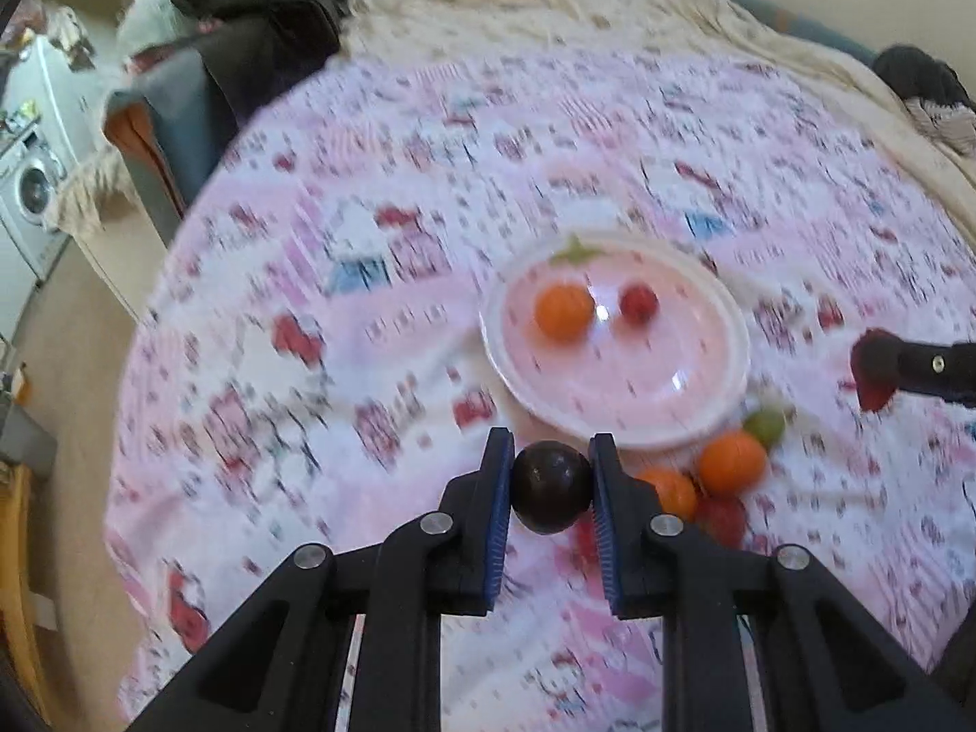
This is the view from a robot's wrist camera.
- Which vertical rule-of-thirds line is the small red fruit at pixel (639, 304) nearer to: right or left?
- right
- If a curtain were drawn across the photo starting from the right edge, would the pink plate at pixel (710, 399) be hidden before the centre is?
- yes
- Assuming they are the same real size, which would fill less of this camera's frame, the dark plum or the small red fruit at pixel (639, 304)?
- the small red fruit
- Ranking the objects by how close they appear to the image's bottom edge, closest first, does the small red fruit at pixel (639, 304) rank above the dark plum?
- no
